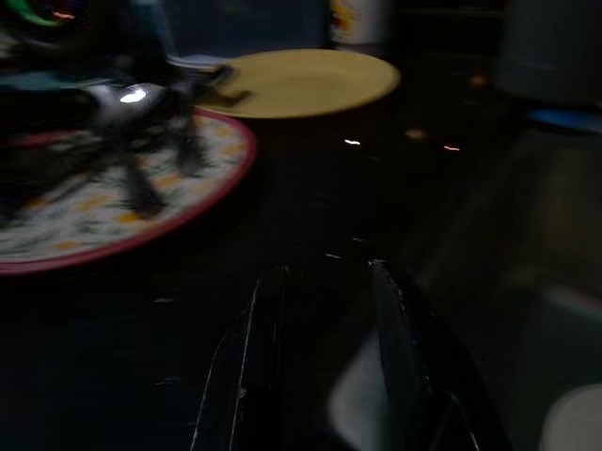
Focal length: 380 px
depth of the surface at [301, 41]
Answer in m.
It's about 0.509 m away.
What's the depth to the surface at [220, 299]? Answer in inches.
6.8 in from the camera.
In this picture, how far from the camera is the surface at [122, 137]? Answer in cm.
Somewhere near 29.7 cm.
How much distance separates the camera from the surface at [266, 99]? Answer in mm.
It's about 386 mm away.
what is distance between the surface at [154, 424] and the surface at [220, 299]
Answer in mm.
I'd say 59 mm.
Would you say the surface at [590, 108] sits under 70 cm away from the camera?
yes
